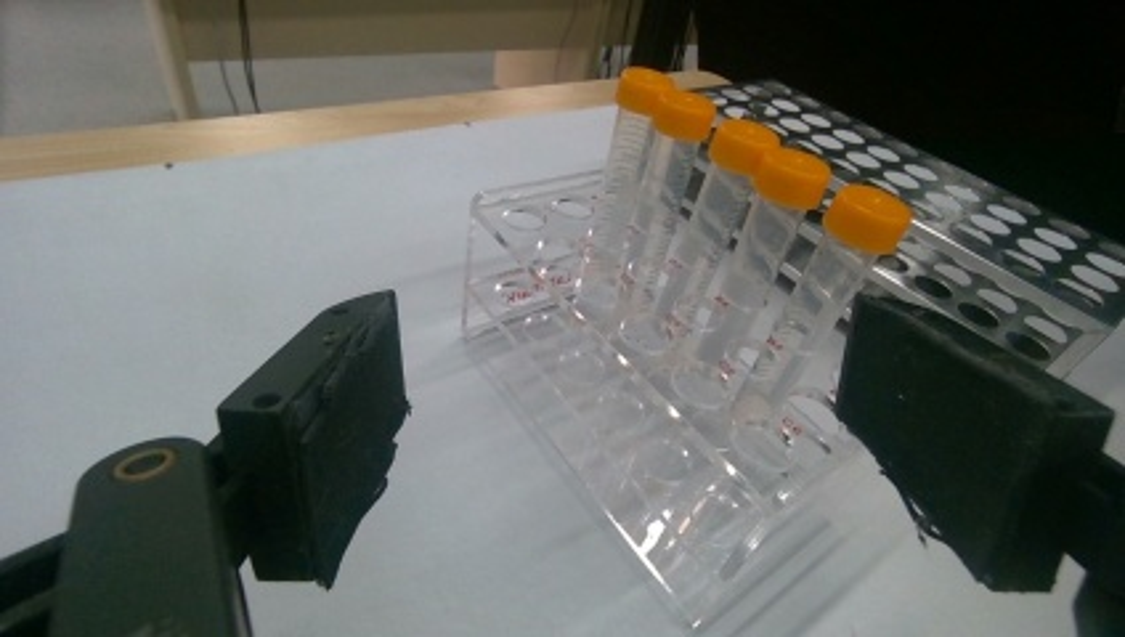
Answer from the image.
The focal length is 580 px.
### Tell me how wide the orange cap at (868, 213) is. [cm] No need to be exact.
Around 2 centimetres

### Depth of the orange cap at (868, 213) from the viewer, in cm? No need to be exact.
Around 15 centimetres

